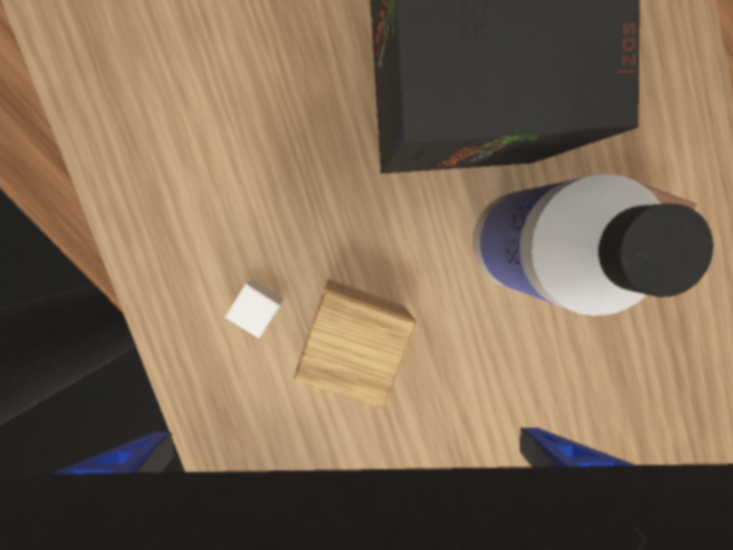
* **depth to the spot at 633,142:** 26.5 cm.
* **depth to the box @ 503,36:** 16.3 cm.
* **depth to the bottle @ 593,244:** 16.3 cm.
* **depth to the block @ 354,345:** 22.0 cm.
* **depth to the spot at 356,54:** 25.2 cm.
